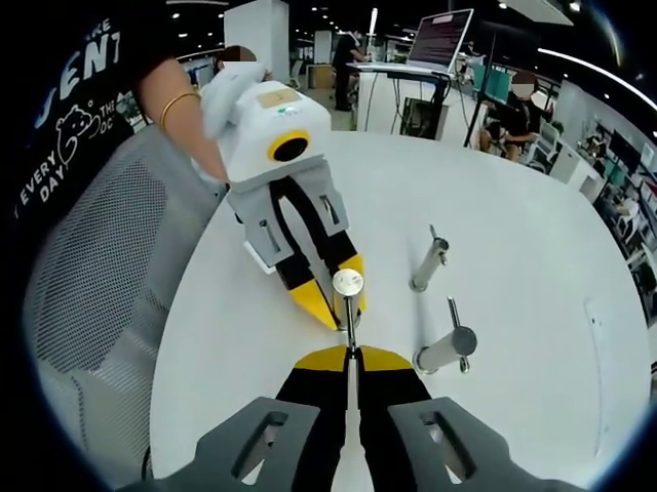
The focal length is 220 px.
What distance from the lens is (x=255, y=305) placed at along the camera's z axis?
7.34 inches

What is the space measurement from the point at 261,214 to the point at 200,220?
17.8cm

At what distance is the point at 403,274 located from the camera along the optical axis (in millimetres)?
213

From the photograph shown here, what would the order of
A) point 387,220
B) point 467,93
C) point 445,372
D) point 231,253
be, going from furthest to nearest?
point 467,93 > point 387,220 > point 231,253 > point 445,372

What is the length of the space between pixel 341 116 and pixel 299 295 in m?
3.152

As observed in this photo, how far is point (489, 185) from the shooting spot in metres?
0.341

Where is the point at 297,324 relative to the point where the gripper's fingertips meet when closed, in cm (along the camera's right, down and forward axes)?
(-4.3, 0.2, 5.2)

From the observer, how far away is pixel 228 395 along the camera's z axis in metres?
0.132

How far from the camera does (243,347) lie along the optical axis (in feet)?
0.525

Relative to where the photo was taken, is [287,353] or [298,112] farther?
[287,353]

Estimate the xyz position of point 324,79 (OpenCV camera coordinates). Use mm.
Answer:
(-359, -3523, 3449)

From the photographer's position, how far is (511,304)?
0.186m

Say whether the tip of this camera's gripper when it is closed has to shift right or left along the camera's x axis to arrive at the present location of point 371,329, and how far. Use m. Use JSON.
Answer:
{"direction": "right", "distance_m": 0.021}

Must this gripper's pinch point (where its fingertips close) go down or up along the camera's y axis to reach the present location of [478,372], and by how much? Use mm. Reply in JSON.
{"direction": "down", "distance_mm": 49}

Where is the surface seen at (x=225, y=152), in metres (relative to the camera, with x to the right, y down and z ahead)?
(-0.073, -0.061, 0.111)

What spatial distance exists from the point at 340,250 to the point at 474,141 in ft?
6.988

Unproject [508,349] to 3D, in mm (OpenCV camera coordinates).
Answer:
(168, 100, 155)

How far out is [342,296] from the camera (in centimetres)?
12.9

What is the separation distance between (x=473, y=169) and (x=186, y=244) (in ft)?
1.735

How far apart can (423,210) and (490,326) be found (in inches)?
6.72

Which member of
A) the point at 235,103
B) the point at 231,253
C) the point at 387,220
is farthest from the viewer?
the point at 387,220

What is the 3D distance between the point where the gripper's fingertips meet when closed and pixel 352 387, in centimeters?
4.8

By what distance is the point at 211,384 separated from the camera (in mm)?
135

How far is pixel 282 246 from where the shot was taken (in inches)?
5.98

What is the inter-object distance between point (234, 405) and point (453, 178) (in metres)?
0.435

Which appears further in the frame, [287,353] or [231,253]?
[231,253]

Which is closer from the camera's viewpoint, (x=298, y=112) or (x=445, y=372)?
(x=298, y=112)
